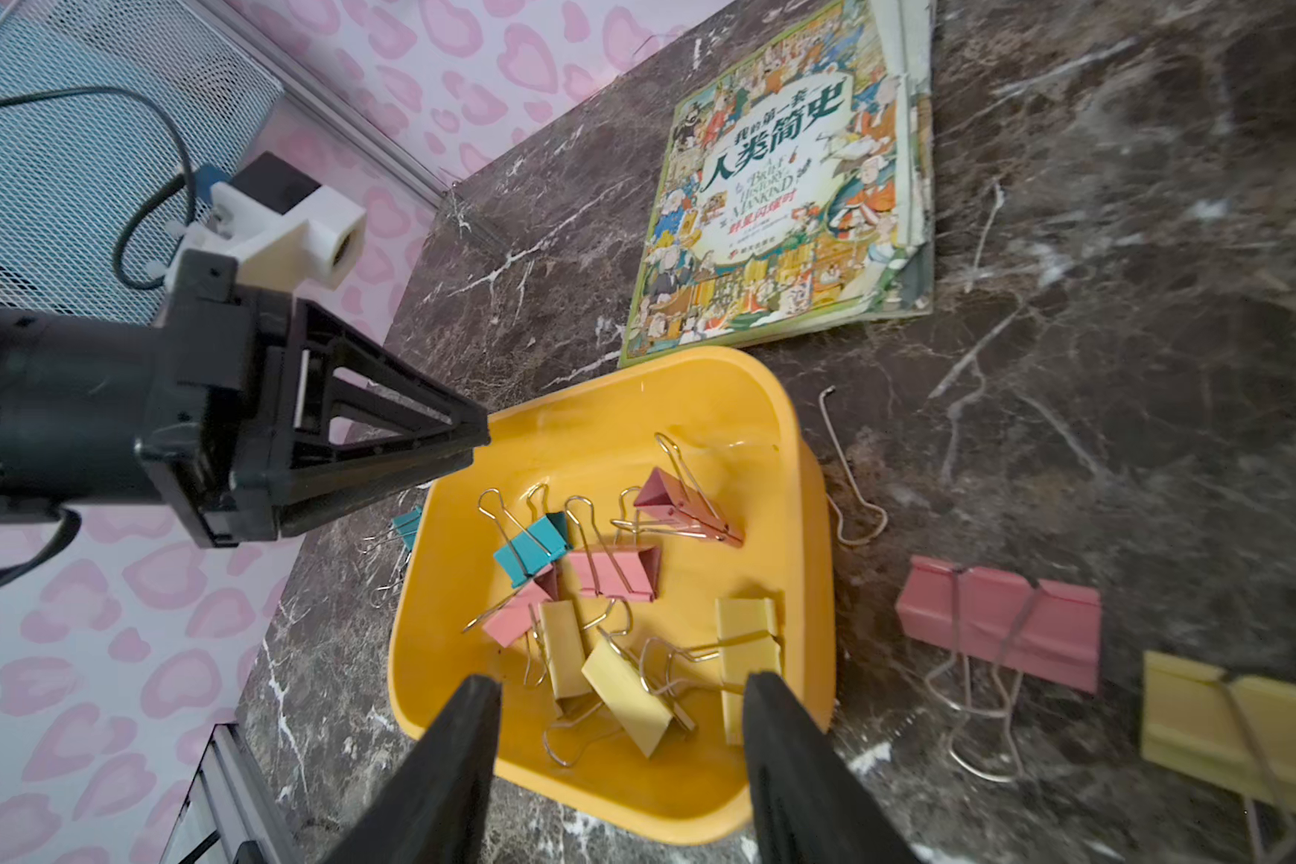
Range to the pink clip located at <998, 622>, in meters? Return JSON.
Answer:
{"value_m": 0.155}
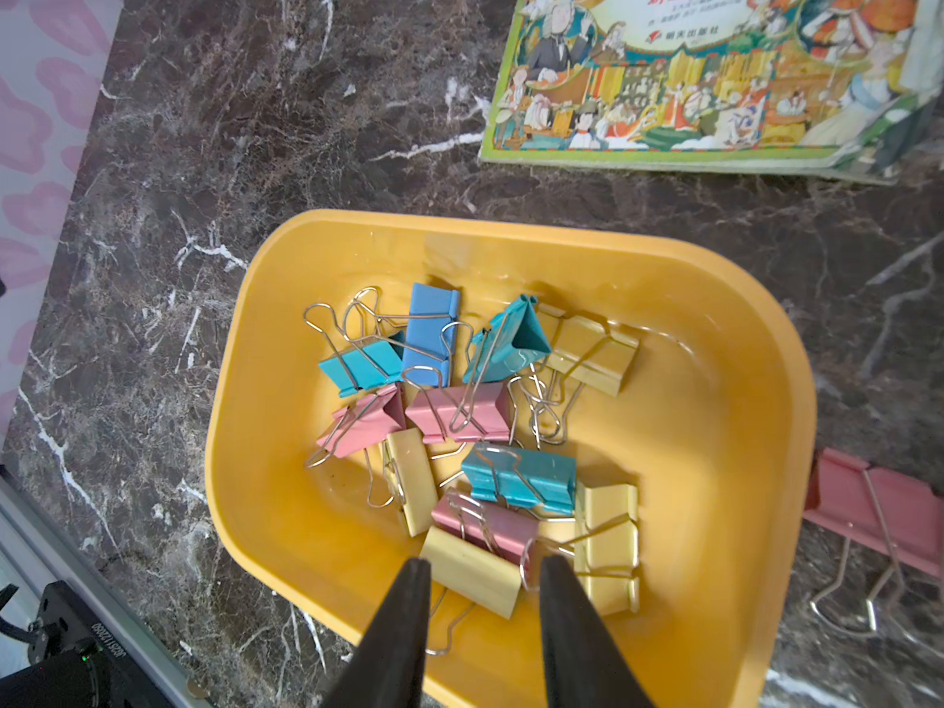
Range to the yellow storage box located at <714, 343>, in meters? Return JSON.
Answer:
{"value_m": 0.164}
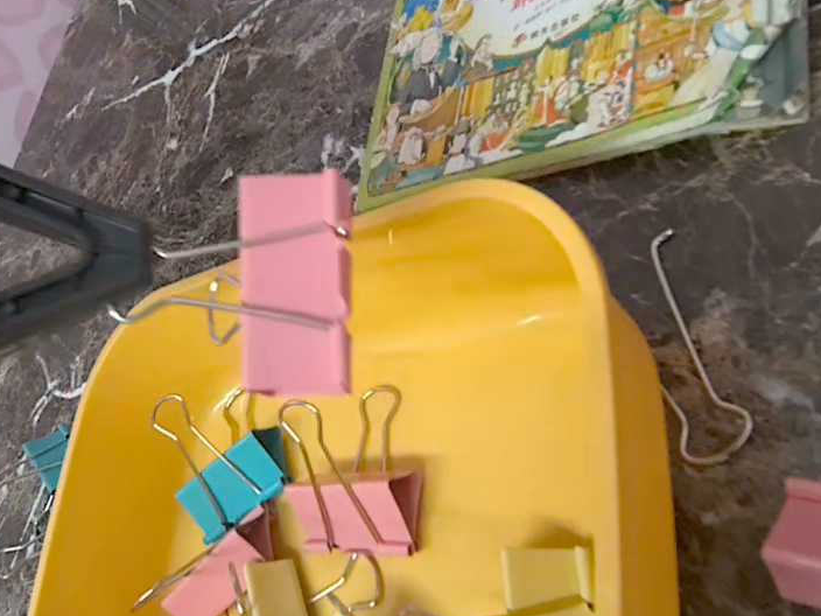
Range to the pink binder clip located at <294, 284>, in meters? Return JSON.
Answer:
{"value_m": 0.196}
